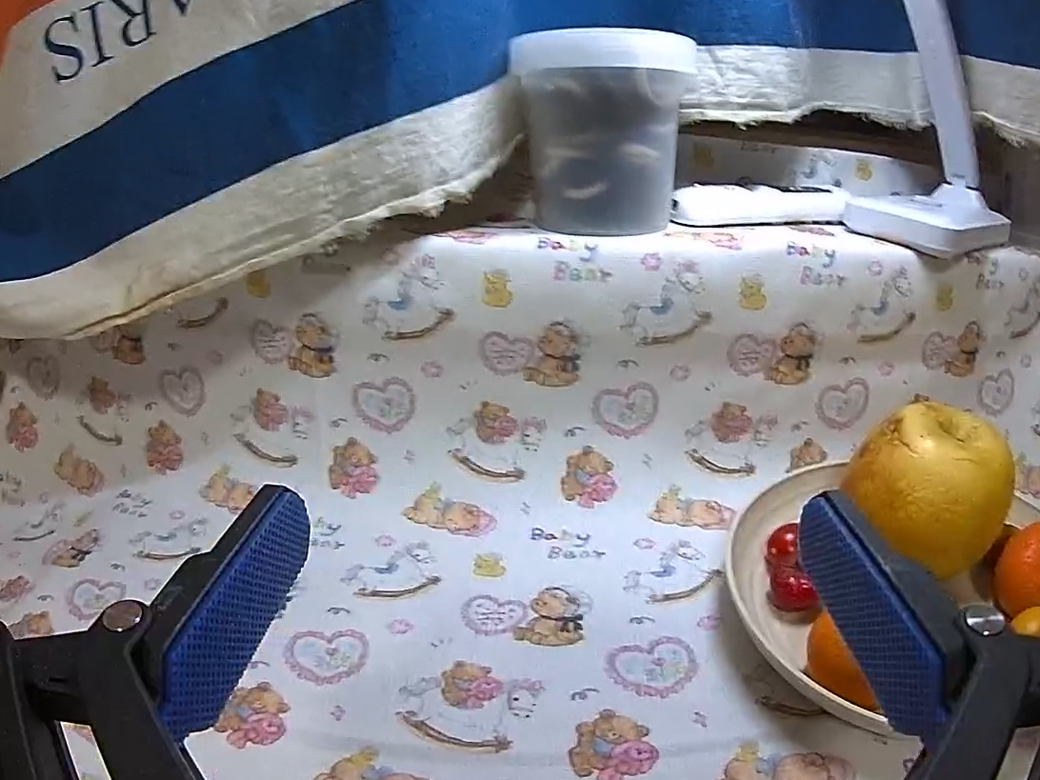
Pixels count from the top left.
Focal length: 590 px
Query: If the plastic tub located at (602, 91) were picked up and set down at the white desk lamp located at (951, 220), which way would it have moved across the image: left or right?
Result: right
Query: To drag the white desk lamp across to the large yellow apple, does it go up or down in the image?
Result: down
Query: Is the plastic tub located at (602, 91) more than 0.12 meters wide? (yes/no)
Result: no
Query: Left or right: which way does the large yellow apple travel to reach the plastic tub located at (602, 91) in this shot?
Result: left
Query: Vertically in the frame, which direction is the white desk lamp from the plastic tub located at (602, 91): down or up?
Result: down
